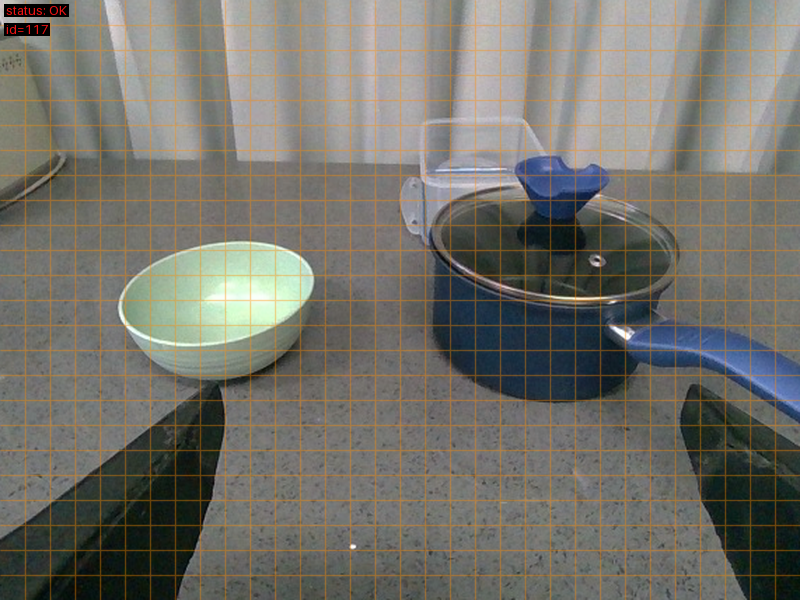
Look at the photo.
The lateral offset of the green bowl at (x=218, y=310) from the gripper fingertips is 0.152 meters left.
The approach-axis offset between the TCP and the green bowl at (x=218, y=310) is 0.300 meters.
